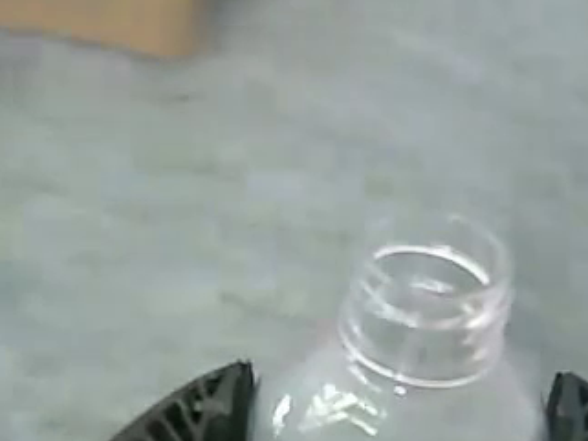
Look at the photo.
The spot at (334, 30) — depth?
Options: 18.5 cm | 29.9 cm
29.9 cm
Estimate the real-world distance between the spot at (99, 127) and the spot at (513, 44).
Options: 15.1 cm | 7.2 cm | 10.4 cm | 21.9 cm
15.1 cm
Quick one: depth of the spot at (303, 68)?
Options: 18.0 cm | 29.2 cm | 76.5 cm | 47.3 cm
29.2 cm
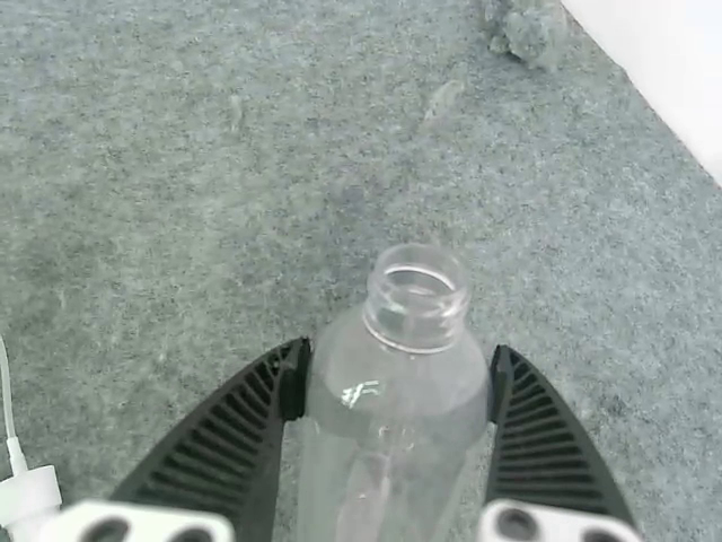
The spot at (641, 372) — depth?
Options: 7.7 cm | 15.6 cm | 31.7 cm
31.7 cm
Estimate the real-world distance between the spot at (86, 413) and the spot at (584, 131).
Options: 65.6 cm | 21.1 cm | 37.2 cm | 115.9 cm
37.2 cm
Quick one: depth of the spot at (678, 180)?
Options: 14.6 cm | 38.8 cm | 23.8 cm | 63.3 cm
38.8 cm
